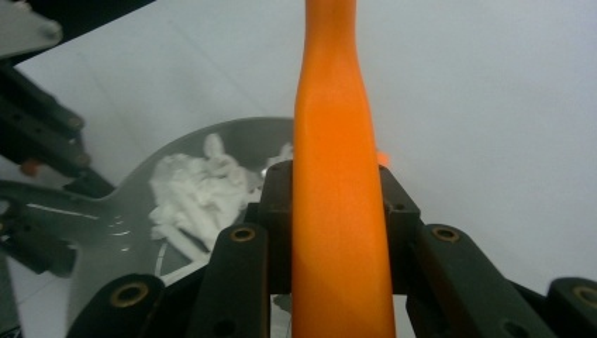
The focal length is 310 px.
The photo places the orange spatula located at [338, 211] at a depth of 7.6 cm.
The range from the camera to point [93, 62] is 29.3 cm.
Taking depth into account, point [320, 165] and the orange spatula located at [338, 211] are 1.3 cm apart.
Relative to the camera, point [189, 185] sits at a depth of 19.2 cm.
Point [320, 165] appears at a camera distance of 8.1 cm.
From the lens, point [152, 158] is about 18.0 cm away.
Point [134, 69] appears at a camera distance of 28.2 cm.
